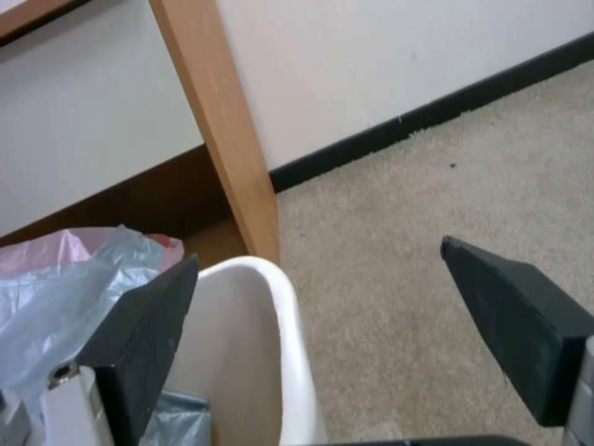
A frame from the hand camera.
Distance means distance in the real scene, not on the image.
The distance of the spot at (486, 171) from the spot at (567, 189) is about 13.8cm.
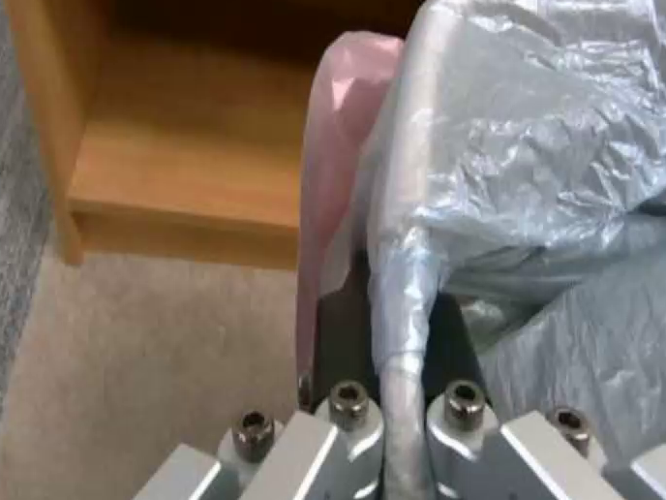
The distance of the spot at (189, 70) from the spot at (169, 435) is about 28.8cm.
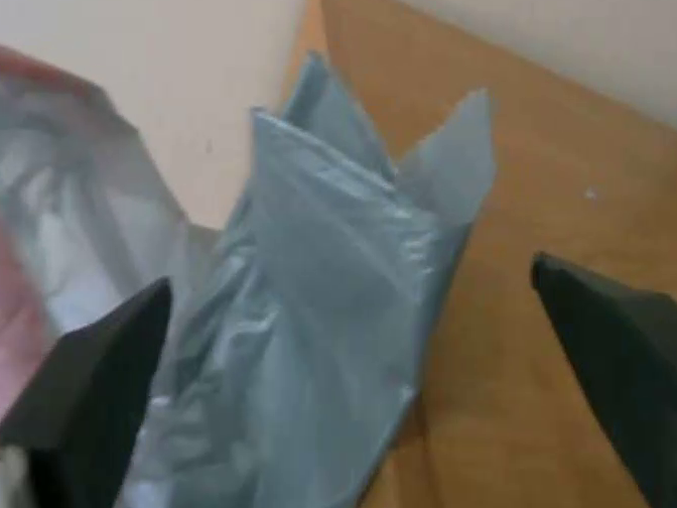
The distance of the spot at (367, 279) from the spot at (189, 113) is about 34.0cm.
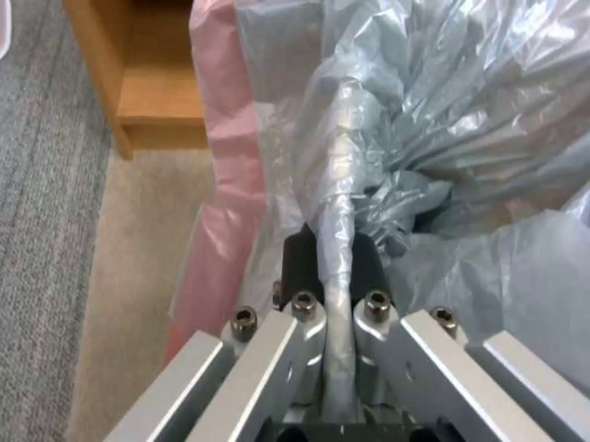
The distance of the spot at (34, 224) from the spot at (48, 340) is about 12.9cm.
